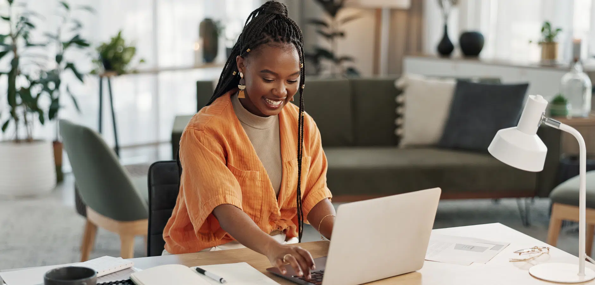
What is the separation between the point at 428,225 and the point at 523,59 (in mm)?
4024

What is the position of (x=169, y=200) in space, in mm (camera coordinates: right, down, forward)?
(-351, 159, 1804)

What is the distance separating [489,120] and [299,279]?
2470 mm

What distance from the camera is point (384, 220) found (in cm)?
112

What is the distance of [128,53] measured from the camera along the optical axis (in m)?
4.38

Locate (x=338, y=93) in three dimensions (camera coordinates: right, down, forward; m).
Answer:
(0.22, -0.27, 3.59)

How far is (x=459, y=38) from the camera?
5.17 m

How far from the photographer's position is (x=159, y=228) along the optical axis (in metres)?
1.79

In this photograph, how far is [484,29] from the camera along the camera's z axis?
17.2ft

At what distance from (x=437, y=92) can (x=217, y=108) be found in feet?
7.62

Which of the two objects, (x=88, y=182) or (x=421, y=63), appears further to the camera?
(x=421, y=63)

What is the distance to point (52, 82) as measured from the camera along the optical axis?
3973 millimetres

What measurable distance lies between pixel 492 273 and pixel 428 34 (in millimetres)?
4677

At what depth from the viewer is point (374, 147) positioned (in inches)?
143

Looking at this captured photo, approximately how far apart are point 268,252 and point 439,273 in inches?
12.8

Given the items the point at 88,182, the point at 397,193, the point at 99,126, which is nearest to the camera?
the point at 88,182

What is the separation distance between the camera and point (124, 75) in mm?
5188

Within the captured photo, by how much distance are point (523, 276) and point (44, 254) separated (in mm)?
2351

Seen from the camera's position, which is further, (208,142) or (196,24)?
(196,24)

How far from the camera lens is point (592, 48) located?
4293 millimetres

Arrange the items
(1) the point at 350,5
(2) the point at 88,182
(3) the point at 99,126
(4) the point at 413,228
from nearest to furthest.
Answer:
(4) the point at 413,228, (2) the point at 88,182, (3) the point at 99,126, (1) the point at 350,5

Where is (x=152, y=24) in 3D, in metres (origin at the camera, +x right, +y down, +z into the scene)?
(-1.19, -0.96, 5.37)

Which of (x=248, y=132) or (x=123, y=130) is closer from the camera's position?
(x=248, y=132)
